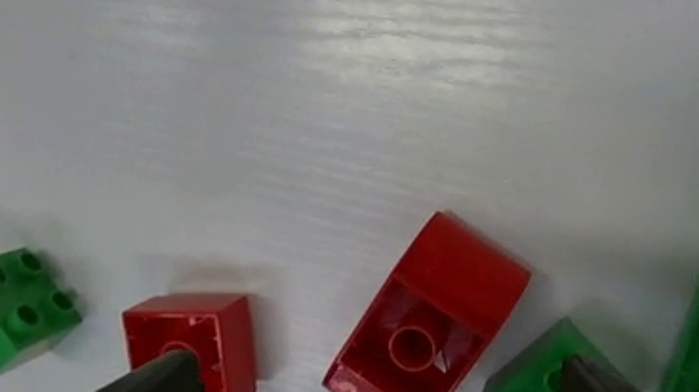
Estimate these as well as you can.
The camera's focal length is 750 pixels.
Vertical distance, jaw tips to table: 71 mm.
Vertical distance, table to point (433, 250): 15 mm.
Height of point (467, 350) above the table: 15 mm.
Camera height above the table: 206 mm.
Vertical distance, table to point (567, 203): 0 mm.
